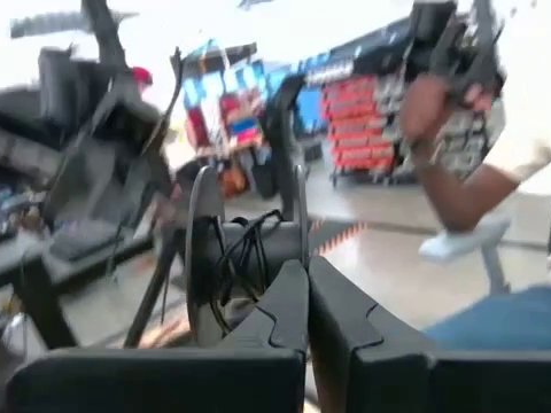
The depth of the surface at (397, 324) is 7 centimeters.
The depth of the person near (501, 172) is 82 centimeters.
The depth of the surface at (56, 188) is 27 centimeters.
The depth of the surface at (540, 218) is 244 centimeters.
The depth of the surface at (347, 210) is 370 centimeters.
The depth of the surface at (96, 375) is 3 centimeters.
The surface at (137, 161) has a depth from the camera of 33 centimeters.
The segment joining the person near (501, 172) and the surface at (540, 218) has a length of 205 centimeters.
